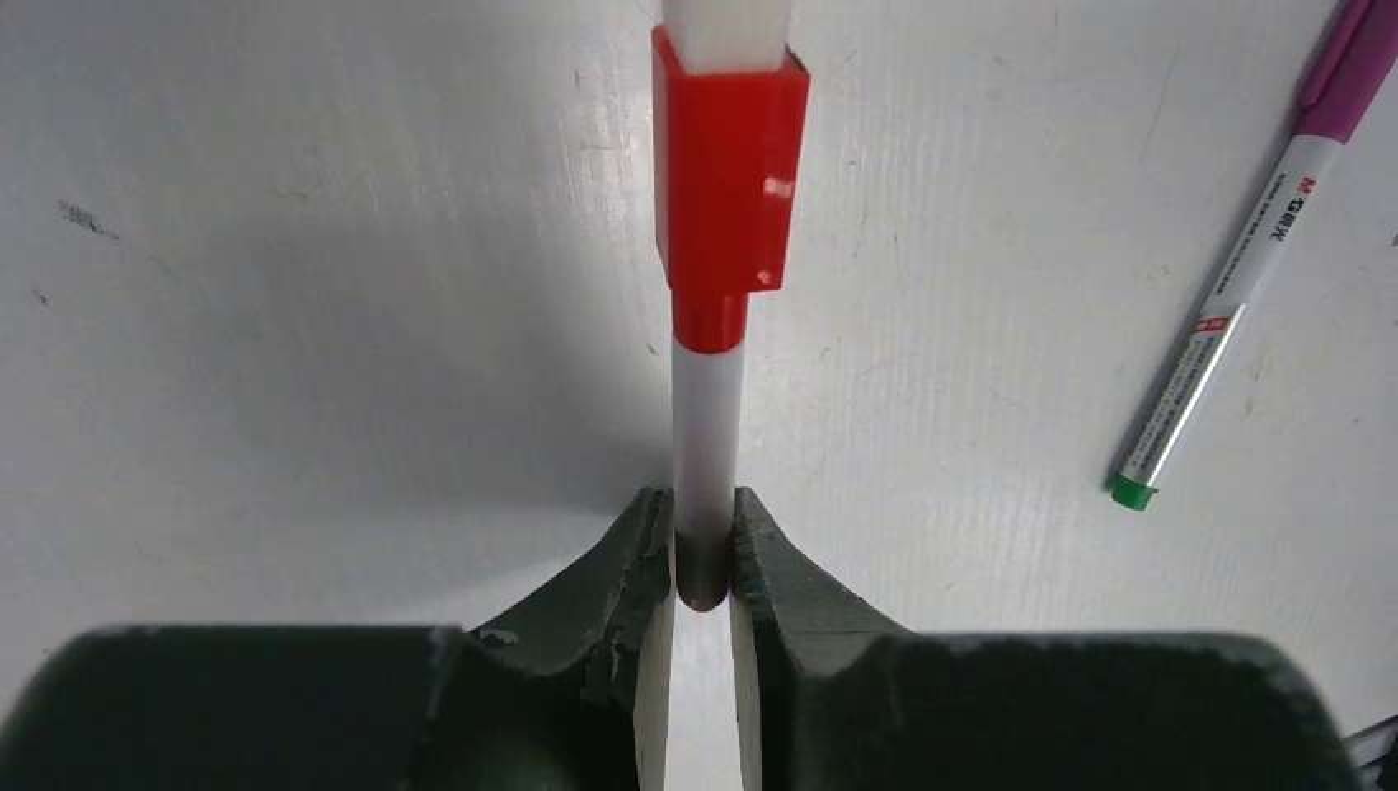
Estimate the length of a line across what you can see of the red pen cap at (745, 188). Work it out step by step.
Real span: about 1.4 cm
Edge pixels: (657, 191), (794, 187)
Apparent span = sqrt((794 - 657)^2 + (191 - 187)^2) = 137 px
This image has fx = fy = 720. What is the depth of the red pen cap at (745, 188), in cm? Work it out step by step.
Depth = focal length * real span / apparent span = 720 * 1.4 / 137 = 7.4 cm
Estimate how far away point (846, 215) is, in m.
0.137
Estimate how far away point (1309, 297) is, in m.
0.193
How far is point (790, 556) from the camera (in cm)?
9.8
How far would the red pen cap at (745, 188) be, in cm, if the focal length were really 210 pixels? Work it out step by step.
Depth = focal length * real span / apparent span = 210 * 1.4 / 137 = 2.1 cm
